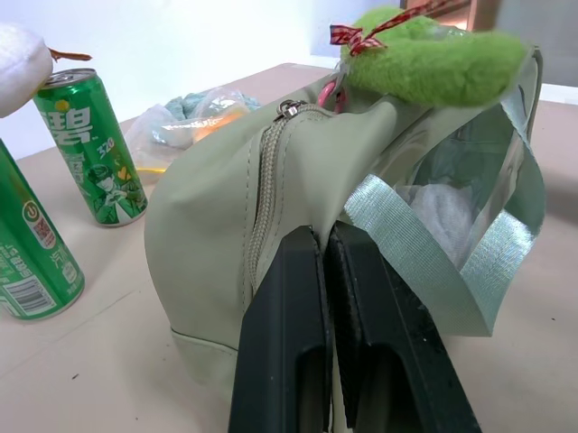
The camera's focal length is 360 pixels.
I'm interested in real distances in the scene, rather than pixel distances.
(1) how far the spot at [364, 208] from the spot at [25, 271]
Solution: Close to 0.255m.
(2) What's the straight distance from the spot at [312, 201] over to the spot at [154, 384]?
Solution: 0.181m or so.
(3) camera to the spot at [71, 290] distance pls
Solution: Approximately 0.278m.
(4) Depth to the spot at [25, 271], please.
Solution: Depth: 0.250m.
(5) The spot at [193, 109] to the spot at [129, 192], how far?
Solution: About 0.191m.
